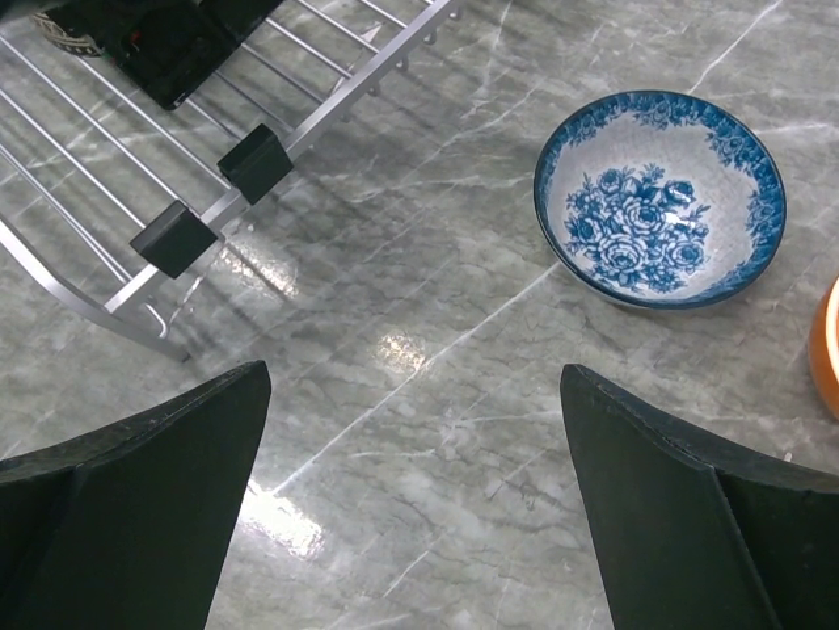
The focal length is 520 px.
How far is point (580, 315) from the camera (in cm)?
29.2
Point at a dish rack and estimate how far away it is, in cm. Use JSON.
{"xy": [76, 125], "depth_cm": 35.9}
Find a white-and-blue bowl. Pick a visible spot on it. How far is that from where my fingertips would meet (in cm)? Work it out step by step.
Where the fingertips would meet: pixel (410, 376), depth ~ 14.9 cm
White-and-blue bowl: pixel (660, 197), depth ~ 29.4 cm
Forward = object depth - fingertip depth = 29.4 - 14.9 = 14.5 cm
Right of the fingertips ~ 13.8 cm
Down from the fingertips ~ -8.4 cm
Total distance = sqrt(forward**2 + right**2 + down**2) = sqrt(14.5**2 + 13.8**2 + (-8.4)**2) = 21.7 cm
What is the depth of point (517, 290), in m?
0.299
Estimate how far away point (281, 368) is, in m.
0.296
